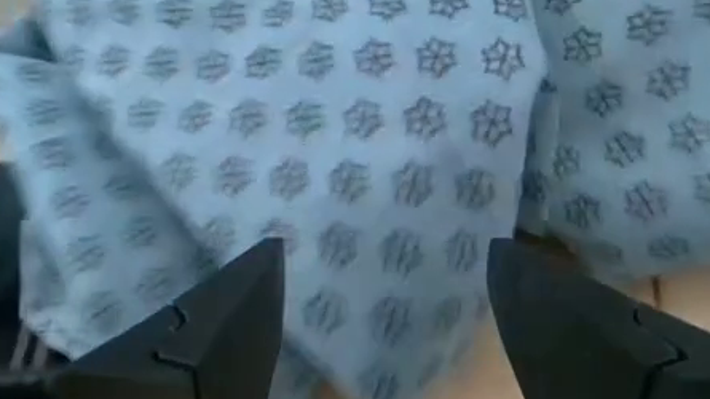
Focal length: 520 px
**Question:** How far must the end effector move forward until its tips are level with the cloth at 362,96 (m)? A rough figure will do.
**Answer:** 0.03

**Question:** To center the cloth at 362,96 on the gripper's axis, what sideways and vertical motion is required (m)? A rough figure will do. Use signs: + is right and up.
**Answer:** [-0.01, 0.03]

